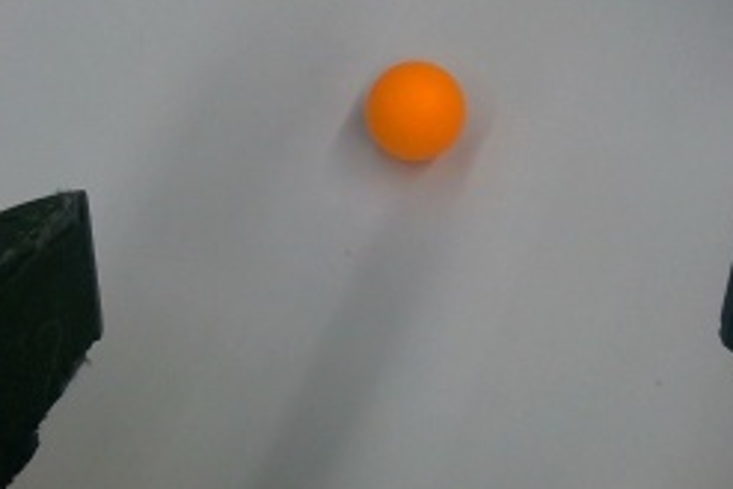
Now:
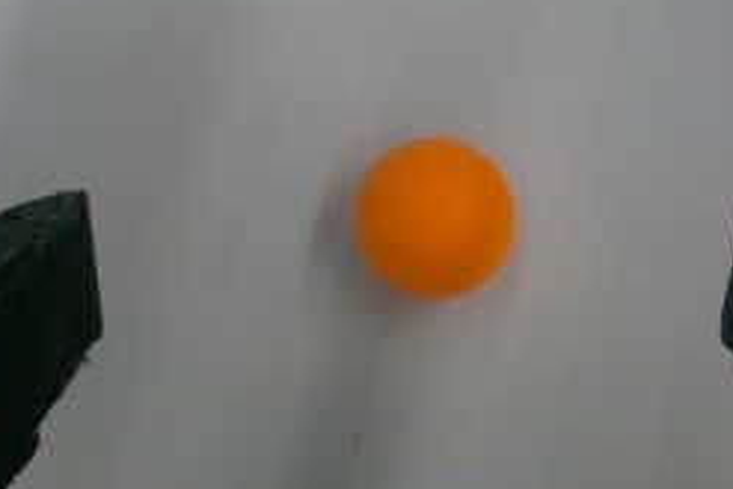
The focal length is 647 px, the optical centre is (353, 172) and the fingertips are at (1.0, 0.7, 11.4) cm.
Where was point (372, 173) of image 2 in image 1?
[375, 85]
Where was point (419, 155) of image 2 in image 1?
[404, 73]
